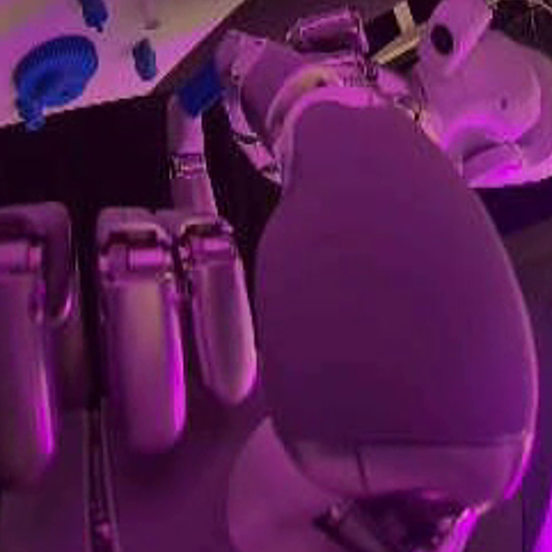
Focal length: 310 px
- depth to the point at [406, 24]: 112.9 centimetres
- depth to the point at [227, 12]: 22.7 centimetres
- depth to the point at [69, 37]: 14.0 centimetres
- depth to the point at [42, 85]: 15.2 centimetres
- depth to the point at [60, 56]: 14.0 centimetres
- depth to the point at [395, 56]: 118.2 centimetres
